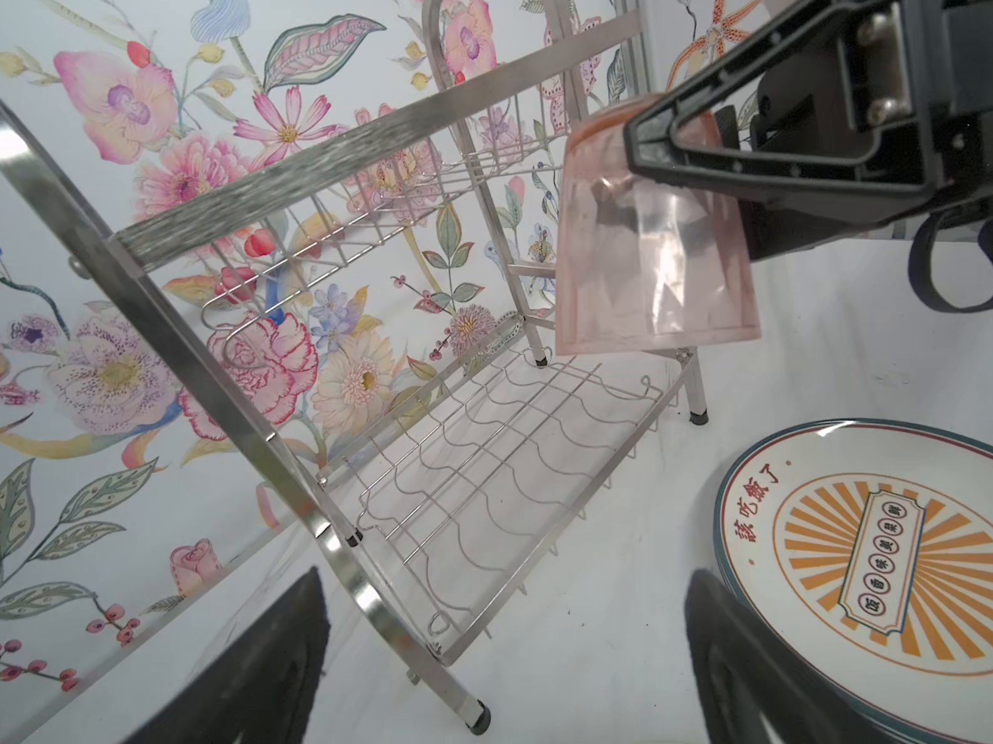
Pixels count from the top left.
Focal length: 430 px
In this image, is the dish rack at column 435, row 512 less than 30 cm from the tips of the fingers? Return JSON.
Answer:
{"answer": false}
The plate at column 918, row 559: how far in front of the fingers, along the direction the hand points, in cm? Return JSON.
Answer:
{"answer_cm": 11.8}
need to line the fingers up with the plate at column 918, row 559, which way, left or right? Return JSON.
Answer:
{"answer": "right"}
